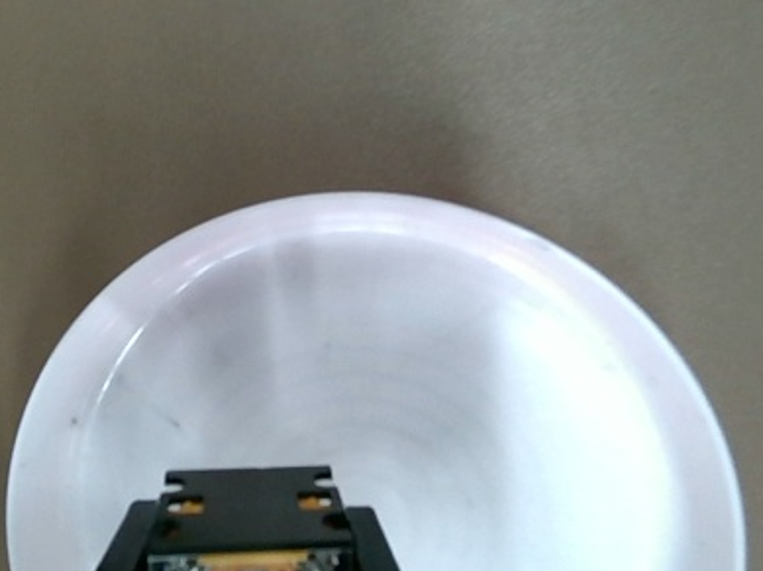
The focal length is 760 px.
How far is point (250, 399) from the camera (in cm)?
19.8
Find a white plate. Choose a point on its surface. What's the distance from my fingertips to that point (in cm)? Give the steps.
Where the fingertips would meet: at (261, 550), depth ~ 16.4 cm
White plate: at (412, 344), depth ~ 19.2 cm
Forward = object depth - fingertip depth = 19.2 - 16.4 = 2.8 cm
Right of the fingertips ~ 3.6 cm
Down from the fingertips ~ -4.2 cm
Straight-line distance = sqrt(forward**2 + right**2 + down**2) = sqrt(2.8**2 + 3.6**2 + (-4.2)**2) = 6.2 cm
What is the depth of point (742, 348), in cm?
19.1
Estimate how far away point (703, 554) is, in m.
0.187
